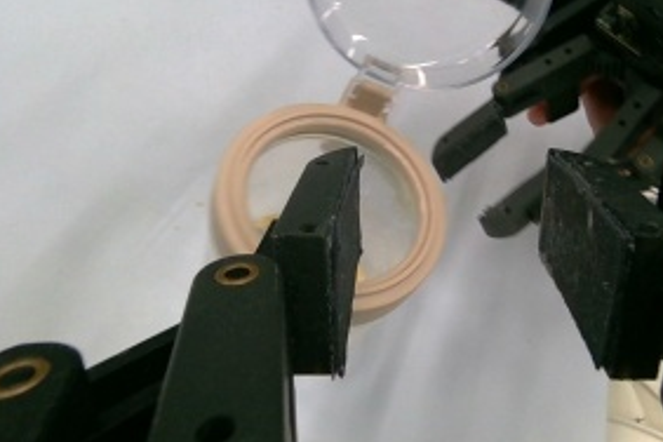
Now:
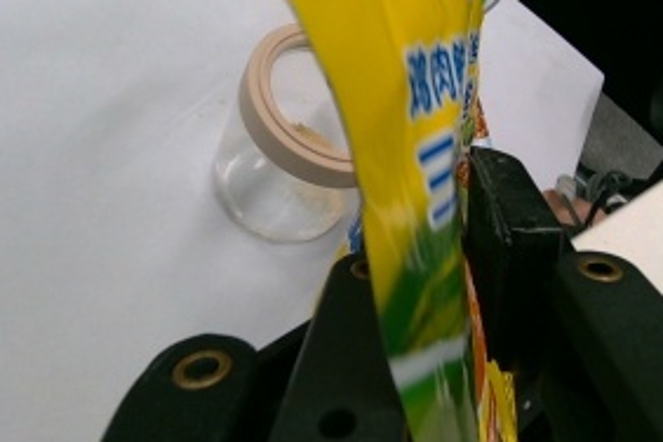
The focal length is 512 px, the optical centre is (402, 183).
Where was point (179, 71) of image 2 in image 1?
[143, 176]
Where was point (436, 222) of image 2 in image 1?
moved
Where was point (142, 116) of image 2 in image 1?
[102, 245]
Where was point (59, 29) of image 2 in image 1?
out of view
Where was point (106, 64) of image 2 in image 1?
[51, 187]
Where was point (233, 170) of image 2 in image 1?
hidden
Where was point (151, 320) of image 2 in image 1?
out of view
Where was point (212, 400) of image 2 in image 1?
on the gripper
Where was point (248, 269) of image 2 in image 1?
hidden
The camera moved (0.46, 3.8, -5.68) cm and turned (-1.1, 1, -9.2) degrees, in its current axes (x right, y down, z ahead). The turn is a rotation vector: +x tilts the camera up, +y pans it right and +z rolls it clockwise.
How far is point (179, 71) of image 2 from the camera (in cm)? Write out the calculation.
Match in image 1: (143, 176)
Lens distortion: small
Without the rotation = (143, 176) rotated by (1.1, -1, 9.2) degrees = (137, 124)
Disparity in y = 124 − 71 = 53 px
Pixels from centre = 124 − 183 = -59 px
Depth = (focal length × move down − pixels from centre × move ahead) / disparity = (512 × 3.8 − (-59) × (-5.68)) / 53 = (1945.6 − 335.12) / 53 = 1610.48 / 53 = 30.4 cm
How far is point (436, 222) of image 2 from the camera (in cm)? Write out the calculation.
Match in image 1: it moved, so can't triangulate
Depth by eye ≈ 6.8 cm
